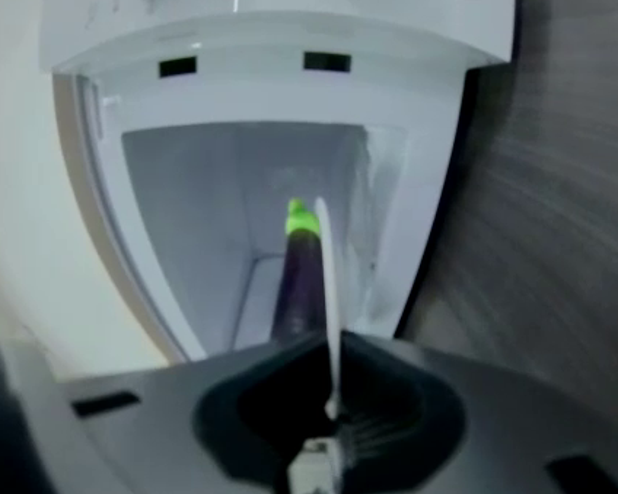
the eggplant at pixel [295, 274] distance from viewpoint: 13.2 cm
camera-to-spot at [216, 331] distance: 25.7 cm
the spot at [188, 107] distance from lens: 9.8 cm
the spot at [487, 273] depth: 9.9 cm
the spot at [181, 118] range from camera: 10.1 cm
